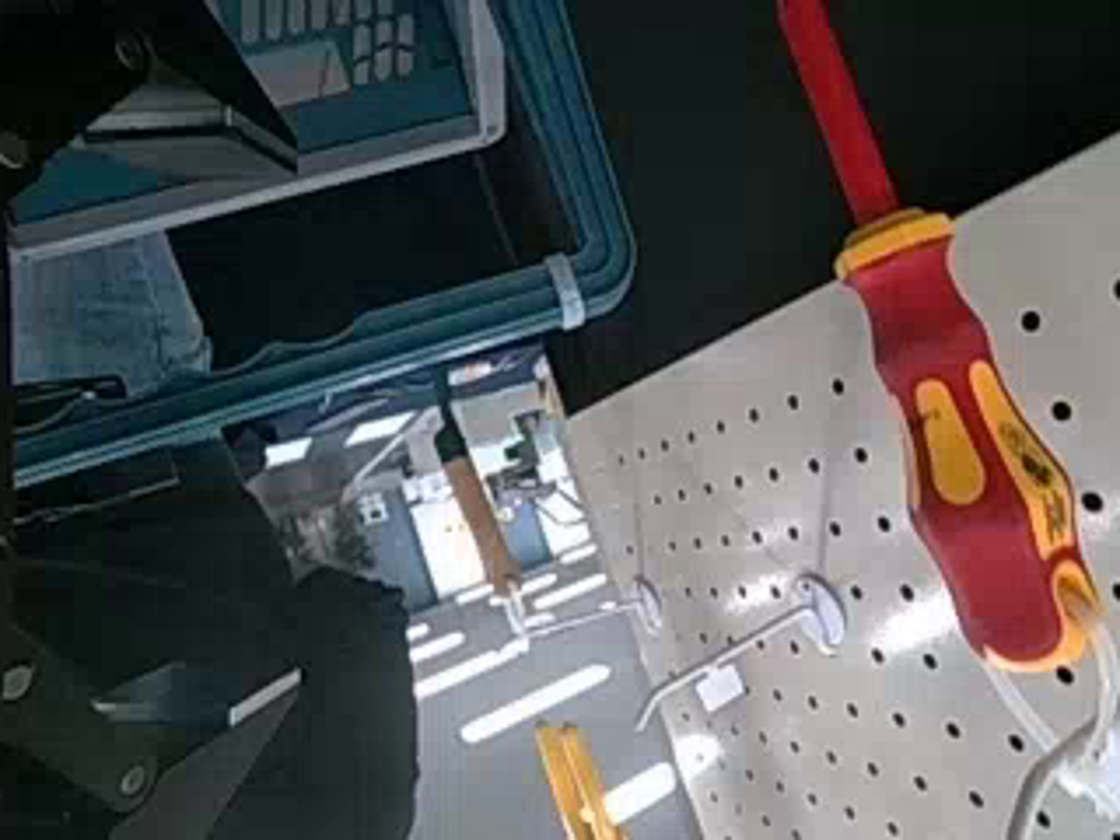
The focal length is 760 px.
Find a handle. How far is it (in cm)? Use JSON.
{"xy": [985, 477], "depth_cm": 15.0}
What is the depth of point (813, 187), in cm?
31.3
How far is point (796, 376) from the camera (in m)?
0.32
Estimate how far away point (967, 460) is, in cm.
15.2
